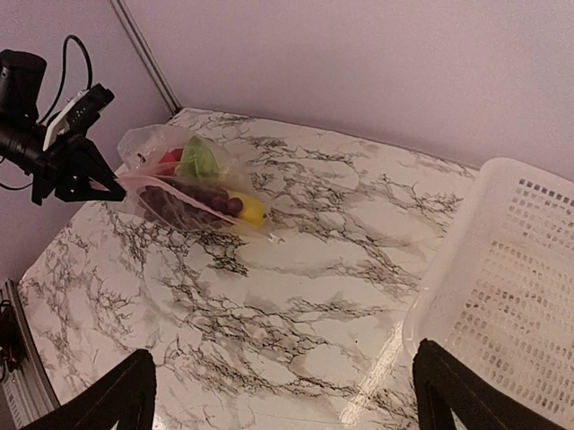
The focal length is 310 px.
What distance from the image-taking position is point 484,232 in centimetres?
32.1

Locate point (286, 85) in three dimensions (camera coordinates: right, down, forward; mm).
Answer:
(14, -256, 588)

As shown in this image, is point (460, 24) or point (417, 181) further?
point (417, 181)

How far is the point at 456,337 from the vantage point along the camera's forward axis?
0.290 meters

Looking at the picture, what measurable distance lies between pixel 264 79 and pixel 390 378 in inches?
22.92

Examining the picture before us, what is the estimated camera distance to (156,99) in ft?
2.821

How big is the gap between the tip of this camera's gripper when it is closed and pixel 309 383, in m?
0.263

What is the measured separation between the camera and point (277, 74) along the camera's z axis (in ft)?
1.896

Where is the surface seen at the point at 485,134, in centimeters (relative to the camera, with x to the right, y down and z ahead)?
(31.7, -12.0, 39.3)

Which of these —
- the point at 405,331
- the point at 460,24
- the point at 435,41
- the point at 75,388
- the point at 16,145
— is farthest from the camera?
the point at 75,388

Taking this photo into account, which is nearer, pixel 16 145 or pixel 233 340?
pixel 16 145

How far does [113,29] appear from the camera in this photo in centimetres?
67.4

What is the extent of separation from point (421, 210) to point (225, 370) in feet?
1.129

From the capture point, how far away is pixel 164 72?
811 mm

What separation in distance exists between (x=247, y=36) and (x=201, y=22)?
0.135 metres

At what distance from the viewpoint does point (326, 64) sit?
1.609 feet

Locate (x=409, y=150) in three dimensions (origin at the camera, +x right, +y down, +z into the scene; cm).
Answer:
(22.6, -10.9, 49.8)

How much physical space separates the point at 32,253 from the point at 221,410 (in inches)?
28.12

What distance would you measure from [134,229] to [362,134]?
481 mm

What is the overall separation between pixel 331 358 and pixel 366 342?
0.044 meters

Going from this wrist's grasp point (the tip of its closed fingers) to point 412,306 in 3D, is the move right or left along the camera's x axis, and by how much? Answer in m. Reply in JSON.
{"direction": "right", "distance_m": 0.111}

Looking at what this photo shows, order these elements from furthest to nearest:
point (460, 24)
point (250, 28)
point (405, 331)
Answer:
1. point (250, 28)
2. point (460, 24)
3. point (405, 331)

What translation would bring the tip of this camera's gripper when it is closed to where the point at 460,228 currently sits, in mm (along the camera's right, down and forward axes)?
(175, -36, 172)

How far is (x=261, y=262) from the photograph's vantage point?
0.439 m

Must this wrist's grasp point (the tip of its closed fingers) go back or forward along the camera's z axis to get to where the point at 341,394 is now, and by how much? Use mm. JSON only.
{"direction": "forward", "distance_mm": 202}

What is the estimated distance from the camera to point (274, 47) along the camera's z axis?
52.6cm

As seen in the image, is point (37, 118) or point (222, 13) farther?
point (222, 13)
